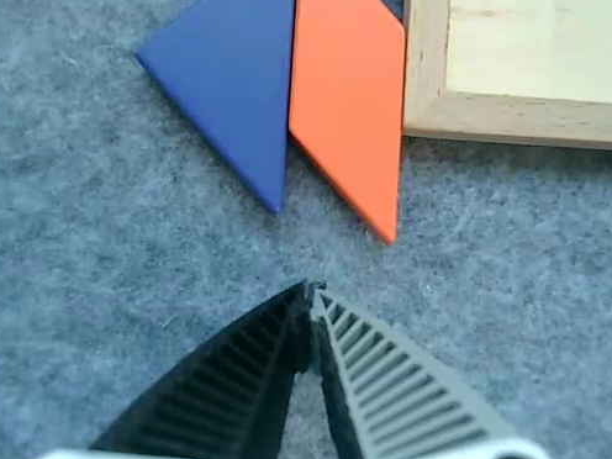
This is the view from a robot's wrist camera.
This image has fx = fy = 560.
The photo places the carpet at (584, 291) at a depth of 130mm.
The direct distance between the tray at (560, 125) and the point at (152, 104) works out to 93mm.
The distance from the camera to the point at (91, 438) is 127mm.
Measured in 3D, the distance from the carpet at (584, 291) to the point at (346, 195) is 62mm.
